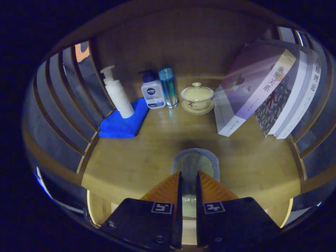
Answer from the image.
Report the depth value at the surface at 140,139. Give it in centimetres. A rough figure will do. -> approximately 27 centimetres
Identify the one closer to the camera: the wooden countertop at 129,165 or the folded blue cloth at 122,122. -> the wooden countertop
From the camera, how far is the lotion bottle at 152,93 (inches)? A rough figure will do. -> approximately 12 inches
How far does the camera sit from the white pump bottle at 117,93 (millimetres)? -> approximately 270 millimetres
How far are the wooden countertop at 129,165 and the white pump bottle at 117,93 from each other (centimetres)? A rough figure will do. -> approximately 20 centimetres
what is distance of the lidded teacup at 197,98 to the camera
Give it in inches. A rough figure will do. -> approximately 10 inches
